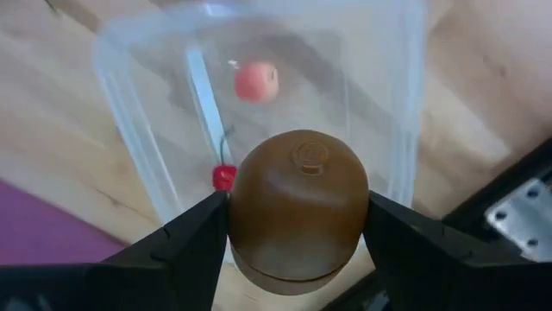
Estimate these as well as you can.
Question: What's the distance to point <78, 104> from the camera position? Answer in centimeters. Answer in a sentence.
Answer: From the lens, point <78, 104> is about 22.5 cm away.

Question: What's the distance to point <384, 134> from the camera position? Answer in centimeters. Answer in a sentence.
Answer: From the lens, point <384, 134> is about 23.9 cm away.

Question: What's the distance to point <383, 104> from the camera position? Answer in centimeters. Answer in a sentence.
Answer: From the lens, point <383, 104> is about 22.6 cm away.

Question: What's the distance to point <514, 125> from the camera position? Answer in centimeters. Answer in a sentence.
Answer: From the lens, point <514, 125> is about 23.6 cm away.

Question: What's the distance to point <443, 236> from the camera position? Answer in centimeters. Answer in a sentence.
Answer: From the lens, point <443, 236> is about 7.0 cm away.

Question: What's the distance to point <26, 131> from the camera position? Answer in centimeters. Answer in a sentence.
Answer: From the lens, point <26, 131> is about 23.7 cm away.

